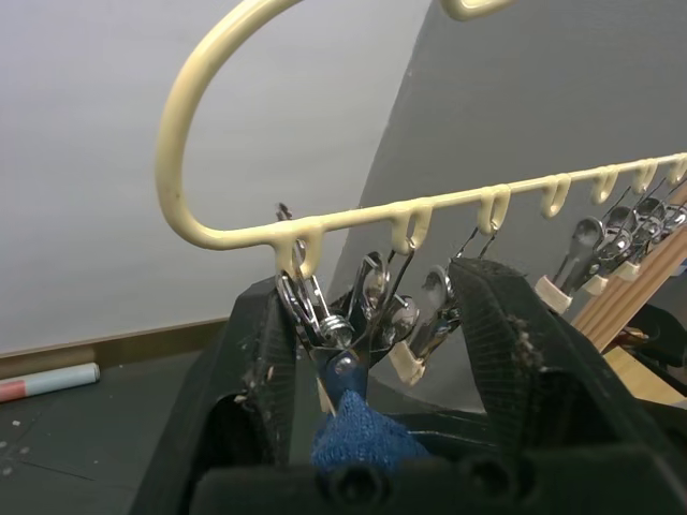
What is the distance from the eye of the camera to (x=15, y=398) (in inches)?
34.40

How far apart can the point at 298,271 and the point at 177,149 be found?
37 millimetres

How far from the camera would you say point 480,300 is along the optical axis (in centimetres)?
8.4

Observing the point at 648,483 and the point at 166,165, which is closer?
the point at 648,483

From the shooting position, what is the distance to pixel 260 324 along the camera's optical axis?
7.6cm

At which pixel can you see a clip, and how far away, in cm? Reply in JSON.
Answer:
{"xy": [321, 323], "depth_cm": 9.1}

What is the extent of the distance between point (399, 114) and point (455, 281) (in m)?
0.884

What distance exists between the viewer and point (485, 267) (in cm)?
9.5

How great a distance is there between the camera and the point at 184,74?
71 mm

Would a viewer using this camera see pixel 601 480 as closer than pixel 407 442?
Yes

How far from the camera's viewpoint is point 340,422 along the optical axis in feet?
0.305

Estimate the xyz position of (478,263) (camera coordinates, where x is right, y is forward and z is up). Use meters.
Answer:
(0.030, 0.099, -0.002)

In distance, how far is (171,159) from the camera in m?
0.073

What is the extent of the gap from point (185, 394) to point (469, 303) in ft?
0.193

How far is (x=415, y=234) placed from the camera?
4.83 inches

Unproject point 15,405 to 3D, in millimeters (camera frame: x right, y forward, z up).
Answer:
(-706, 869, -317)

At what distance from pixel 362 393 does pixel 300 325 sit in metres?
0.024

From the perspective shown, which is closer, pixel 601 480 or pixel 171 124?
pixel 601 480
